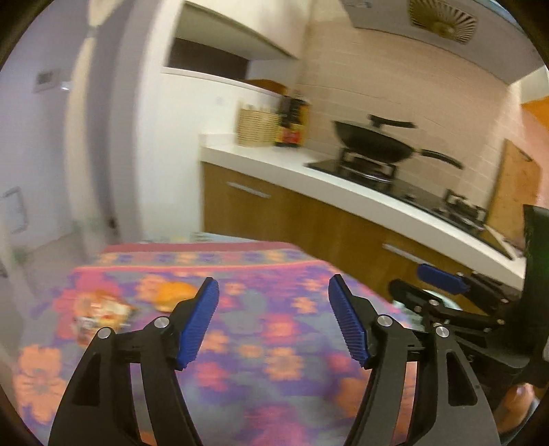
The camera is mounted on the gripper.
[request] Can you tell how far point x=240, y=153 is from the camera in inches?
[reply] 23.9 in
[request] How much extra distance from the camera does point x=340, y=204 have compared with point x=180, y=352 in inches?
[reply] 16.2 in
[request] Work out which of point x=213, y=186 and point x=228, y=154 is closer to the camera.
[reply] Point x=228, y=154
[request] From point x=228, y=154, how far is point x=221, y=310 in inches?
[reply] 19.0 in
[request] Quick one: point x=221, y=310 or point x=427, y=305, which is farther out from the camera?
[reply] Point x=221, y=310
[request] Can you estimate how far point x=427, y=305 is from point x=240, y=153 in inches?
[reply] 23.8 in
